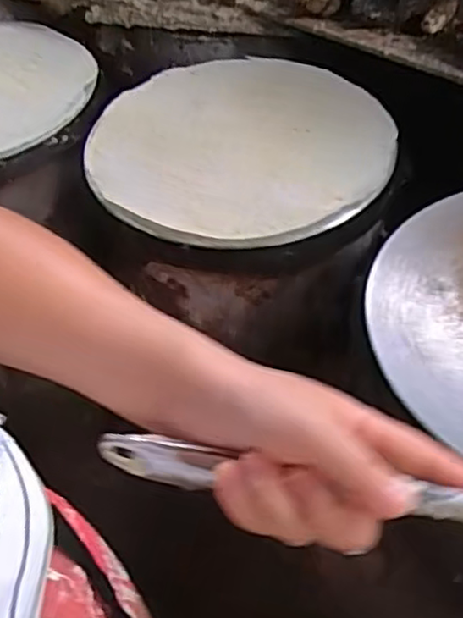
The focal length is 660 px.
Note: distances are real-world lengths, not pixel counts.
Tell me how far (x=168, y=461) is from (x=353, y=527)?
0.09m

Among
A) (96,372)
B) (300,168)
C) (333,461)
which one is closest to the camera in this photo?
(333,461)

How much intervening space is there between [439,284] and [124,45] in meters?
0.79

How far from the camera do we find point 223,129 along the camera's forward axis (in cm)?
83.1

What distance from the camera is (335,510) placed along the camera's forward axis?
0.949 ft

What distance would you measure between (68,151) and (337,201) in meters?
0.37

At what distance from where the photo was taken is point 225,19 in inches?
41.78

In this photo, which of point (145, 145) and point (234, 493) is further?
point (145, 145)

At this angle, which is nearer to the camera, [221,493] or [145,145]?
[221,493]

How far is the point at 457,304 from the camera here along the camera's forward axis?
23.88 inches

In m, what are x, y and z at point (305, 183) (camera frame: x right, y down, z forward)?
(0.085, -0.142, 0.750)

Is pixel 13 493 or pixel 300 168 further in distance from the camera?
pixel 300 168

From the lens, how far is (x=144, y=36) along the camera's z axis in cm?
112.5

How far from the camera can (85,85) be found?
91.4 centimetres

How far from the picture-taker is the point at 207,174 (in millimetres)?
772

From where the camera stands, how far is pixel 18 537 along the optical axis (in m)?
0.29

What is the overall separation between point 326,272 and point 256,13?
499 millimetres

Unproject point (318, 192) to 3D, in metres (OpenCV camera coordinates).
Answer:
(0.098, -0.130, 0.739)

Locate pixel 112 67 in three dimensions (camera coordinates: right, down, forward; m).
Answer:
(-0.218, -0.446, 1.224)

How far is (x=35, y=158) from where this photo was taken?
855mm

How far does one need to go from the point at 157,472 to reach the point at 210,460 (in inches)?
1.16

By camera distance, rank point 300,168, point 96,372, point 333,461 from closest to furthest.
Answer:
point 333,461 → point 96,372 → point 300,168

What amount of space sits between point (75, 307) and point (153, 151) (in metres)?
0.47
